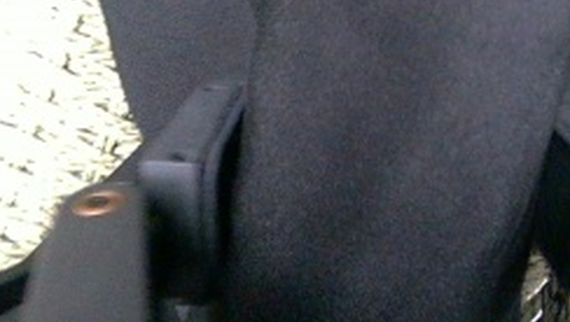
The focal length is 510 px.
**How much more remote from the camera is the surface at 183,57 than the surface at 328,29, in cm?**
6.5cm

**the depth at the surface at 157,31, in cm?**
13.5cm

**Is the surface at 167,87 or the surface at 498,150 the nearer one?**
the surface at 498,150

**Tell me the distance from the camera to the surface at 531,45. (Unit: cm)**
6.7cm

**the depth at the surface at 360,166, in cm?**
7.3cm

